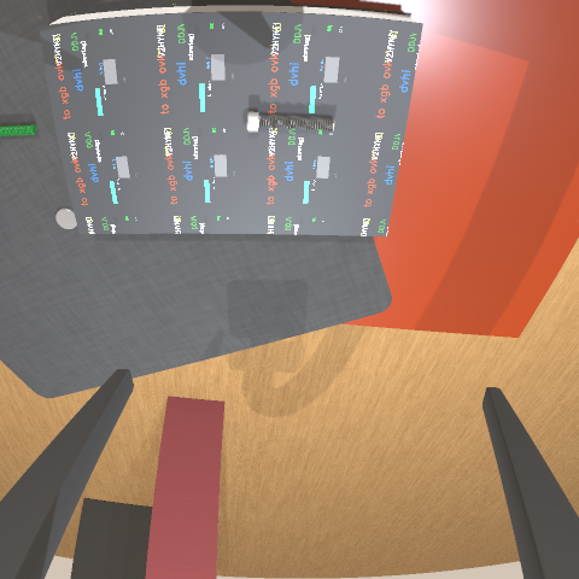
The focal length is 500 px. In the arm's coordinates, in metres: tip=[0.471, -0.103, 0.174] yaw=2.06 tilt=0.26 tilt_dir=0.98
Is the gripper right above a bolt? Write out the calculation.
Bolt: pixel (286, 122)
Spot straight below the gripper: (293, 94)
Gap right in the image ~ -0.005 m
Gap up in the image ~ -0.016 m
Image right, in the arm's axes = (cos(yaw), sin(yaw)) = (cos(2.06), sin(2.06)) = (-0.470, 0.883)
Image up, in the arm's axes = (-sin(yaw), cos(yaw)) = (-0.883, -0.470)
Move = gap right * image right + gap up * image up = -0.005 * (-0.470, 0.883) + (-0.016) * (-0.883, -0.470) = (0.016, 0.003) m
Target = tip + move = (0.471, -0.103) + (0.016, 0.003) = (0.487, -0.100) m
Length of the move = sqrt(0.016**2 + 0.003**2) = 0.016 m
Lined up (within 0.02 m)? 0.016 < 0.02, so yes
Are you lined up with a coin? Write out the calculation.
Coin: pixel (66, 218)
Spot straight below the gripper: (293, 94)
Gap right in the image ~ -0.189 m
Gap up in the image ~ -0.099 m
Image right, in the arm's axes = (cos(yaw), sin(yaw)) = (cos(2.06), sin(2.06)) = (-0.470, 0.883)
Image up, in the arm's axes = (-sin(yaw), cos(yaw)) = (-0.883, -0.470)
Move = gap right * image right + gap up * image up = -0.189 * (-0.470, 0.883) + (-0.099) * (-0.883, -0.470) = (0.176, -0.120) m
Target = tip + move = (0.471, -0.103) + (0.176, -0.120) = (0.647, -0.223) m
Length of the move = sqrt(0.176**2 + (-0.120)**2) = 0.213 m
Lined up (within 0.02 m)? 0.213 >= 0.02, so no
